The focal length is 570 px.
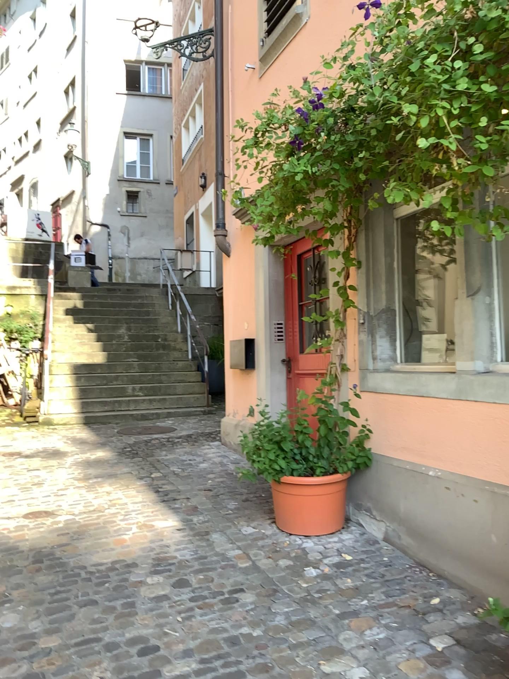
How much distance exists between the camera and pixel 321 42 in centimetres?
410

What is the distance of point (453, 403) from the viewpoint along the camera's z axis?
2785mm

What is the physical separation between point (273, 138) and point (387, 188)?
114 centimetres

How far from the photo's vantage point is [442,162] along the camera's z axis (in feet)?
7.55

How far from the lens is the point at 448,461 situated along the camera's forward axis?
2.82 m

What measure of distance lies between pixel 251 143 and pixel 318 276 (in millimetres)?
1410

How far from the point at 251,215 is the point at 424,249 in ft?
3.96

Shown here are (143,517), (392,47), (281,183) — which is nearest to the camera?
(392,47)

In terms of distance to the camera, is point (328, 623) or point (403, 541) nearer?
point (328, 623)

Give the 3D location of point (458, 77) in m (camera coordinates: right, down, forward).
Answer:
(0.73, -0.94, 2.04)

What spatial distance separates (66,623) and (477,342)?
2236mm

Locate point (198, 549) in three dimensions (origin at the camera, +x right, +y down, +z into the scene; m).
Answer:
(-0.32, 1.18, 3.15)

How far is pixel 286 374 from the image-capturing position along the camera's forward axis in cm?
489

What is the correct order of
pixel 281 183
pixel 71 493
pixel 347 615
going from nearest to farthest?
1. pixel 347 615
2. pixel 281 183
3. pixel 71 493

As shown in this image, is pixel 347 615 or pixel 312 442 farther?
pixel 312 442

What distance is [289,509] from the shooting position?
3.36 meters

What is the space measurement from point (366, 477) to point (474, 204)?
1806 mm

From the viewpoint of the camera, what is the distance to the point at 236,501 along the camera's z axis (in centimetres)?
392

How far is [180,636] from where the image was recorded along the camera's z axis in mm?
2295

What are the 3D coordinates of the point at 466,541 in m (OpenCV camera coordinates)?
(0.98, 0.95, 2.63)

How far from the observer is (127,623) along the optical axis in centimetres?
240

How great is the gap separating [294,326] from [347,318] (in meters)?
1.24

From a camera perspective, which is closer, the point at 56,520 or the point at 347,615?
the point at 347,615
